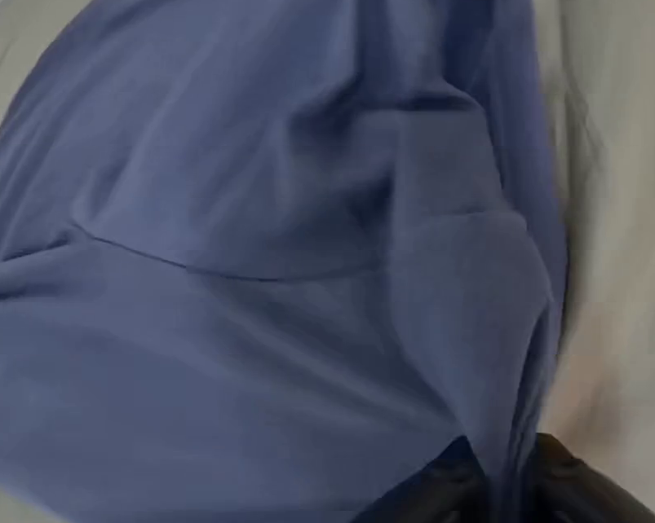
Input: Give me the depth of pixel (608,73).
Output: 11.1 centimetres
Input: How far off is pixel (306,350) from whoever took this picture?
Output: 15.2 centimetres
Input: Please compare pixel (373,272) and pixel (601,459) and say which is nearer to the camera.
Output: pixel (601,459)
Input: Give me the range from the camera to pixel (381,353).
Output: 14.0 centimetres
